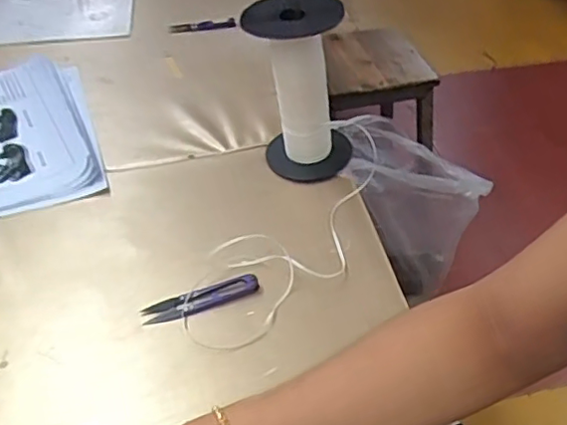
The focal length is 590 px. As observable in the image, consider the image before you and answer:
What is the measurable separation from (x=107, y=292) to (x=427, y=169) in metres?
0.45

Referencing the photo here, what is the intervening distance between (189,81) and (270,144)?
19.3 centimetres

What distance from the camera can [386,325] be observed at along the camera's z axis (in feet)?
1.24

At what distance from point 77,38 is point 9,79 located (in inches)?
5.30

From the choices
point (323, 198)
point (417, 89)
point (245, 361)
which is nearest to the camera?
point (245, 361)

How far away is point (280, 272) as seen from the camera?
565mm

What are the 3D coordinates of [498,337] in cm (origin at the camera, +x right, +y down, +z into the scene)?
(13.3, 7.7, 35.0)

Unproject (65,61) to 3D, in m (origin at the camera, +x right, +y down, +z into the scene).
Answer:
(-0.294, -0.204, 0.868)

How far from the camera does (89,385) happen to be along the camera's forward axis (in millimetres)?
467

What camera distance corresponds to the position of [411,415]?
13.71 inches

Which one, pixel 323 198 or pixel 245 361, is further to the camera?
pixel 323 198

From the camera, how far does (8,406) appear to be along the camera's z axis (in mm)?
460

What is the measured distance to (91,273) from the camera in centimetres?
57.1

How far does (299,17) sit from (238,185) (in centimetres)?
18.4

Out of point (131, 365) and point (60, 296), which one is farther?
point (60, 296)

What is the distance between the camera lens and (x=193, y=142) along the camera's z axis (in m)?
0.72

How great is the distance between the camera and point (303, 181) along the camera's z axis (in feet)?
2.13

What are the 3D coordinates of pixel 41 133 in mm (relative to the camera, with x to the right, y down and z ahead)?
(-276, -89, 729)

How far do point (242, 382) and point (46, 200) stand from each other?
31.0 cm

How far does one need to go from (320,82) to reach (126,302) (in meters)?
0.30

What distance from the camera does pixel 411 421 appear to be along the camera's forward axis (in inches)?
13.76

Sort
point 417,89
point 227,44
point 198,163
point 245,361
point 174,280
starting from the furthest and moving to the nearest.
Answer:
1. point 417,89
2. point 227,44
3. point 198,163
4. point 174,280
5. point 245,361

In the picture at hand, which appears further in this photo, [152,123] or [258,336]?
[152,123]
